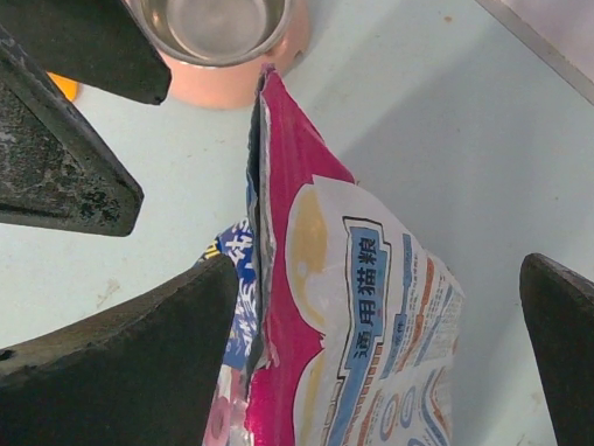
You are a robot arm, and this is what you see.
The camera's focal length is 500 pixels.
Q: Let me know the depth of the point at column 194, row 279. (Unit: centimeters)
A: It's 12.6 centimeters away.
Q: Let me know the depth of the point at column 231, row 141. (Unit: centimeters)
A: It's 46.4 centimeters away.
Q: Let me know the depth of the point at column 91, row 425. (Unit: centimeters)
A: It's 8.4 centimeters away.
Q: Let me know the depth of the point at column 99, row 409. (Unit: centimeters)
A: It's 8.5 centimeters away.
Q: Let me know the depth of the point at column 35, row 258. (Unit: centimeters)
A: It's 44.7 centimeters away.
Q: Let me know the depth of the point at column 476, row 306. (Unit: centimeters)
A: It's 44.4 centimeters away.
